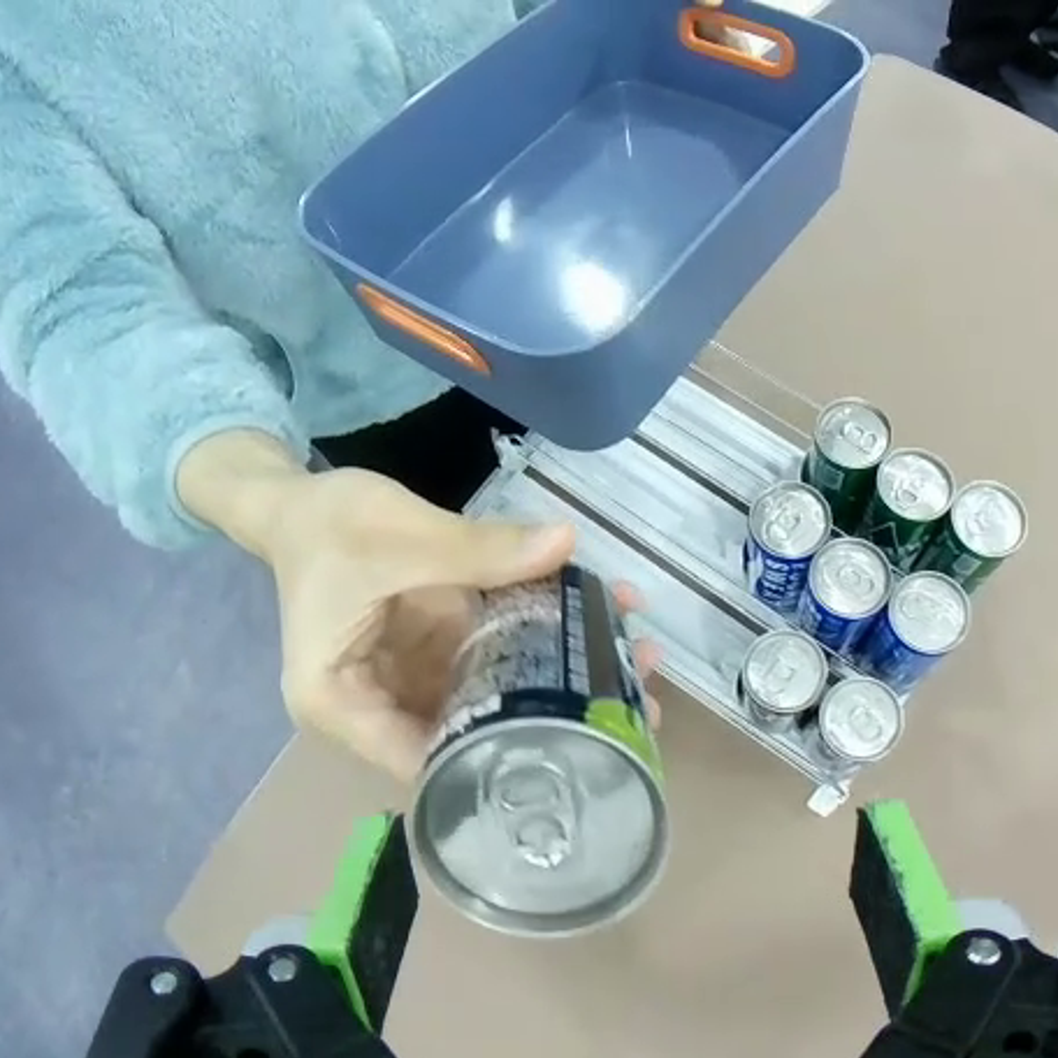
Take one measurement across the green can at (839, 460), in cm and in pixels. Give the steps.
Actual span ~ 4.3 cm
Opposite edges: (811, 451), (872, 472)
Apparent span = sqrt((872 - 811)**2 + (472 - 451)**2) = 65 px
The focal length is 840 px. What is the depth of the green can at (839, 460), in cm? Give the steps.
Distance = focal length * actual span / apparent span = 840 * 4.3 / 65 = 55.6 cm
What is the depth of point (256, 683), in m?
1.59
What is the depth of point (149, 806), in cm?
151.8
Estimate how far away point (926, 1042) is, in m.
0.08
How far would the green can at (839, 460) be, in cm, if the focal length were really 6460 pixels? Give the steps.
Distance = focal length * actual span / apparent span = 6460 * 4.3 / 65 = 427.4 cm
